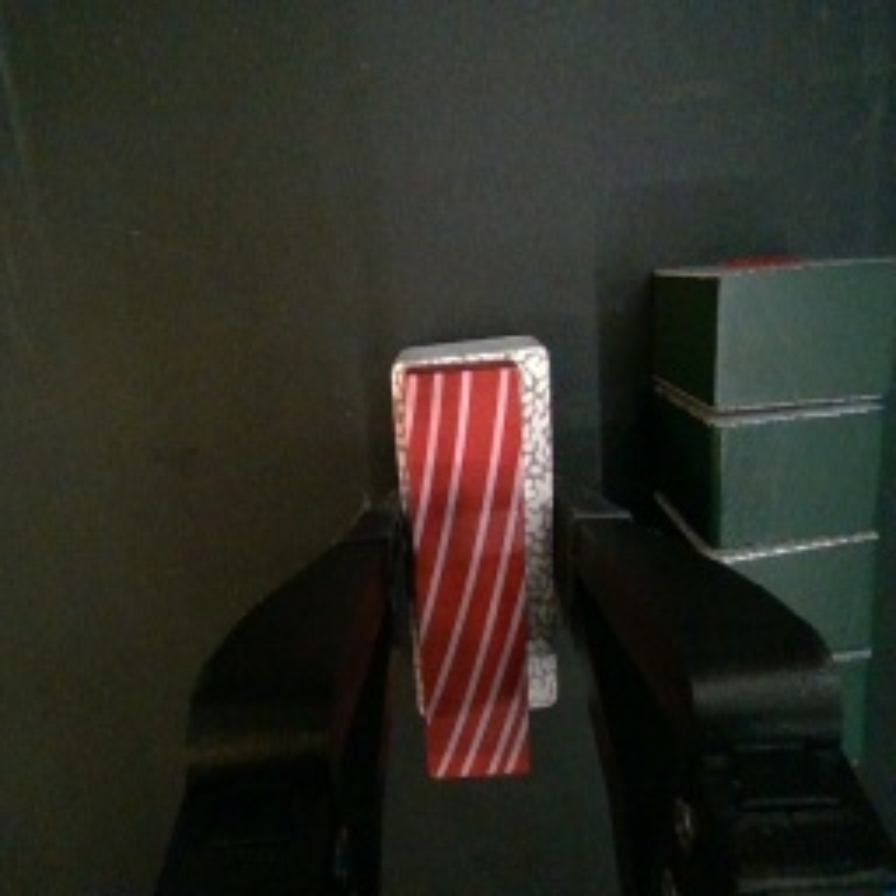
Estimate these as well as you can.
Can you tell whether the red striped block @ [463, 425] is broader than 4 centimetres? no
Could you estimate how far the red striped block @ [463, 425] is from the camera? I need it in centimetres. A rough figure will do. 12 centimetres
